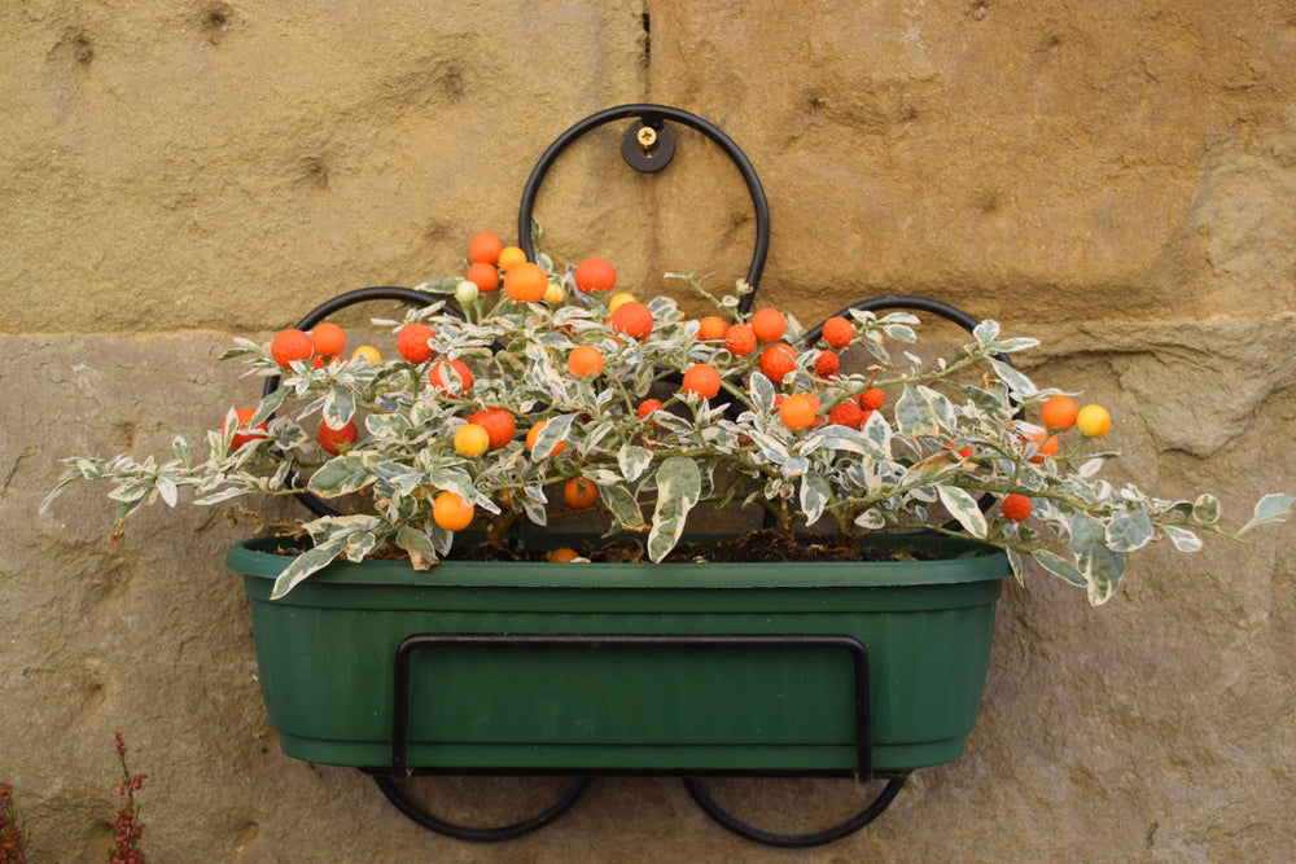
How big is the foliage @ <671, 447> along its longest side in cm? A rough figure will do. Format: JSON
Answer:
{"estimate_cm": 59}
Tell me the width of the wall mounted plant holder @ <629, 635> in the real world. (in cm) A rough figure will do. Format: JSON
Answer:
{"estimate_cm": 35}
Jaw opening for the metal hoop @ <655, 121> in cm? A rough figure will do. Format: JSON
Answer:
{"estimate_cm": 12}
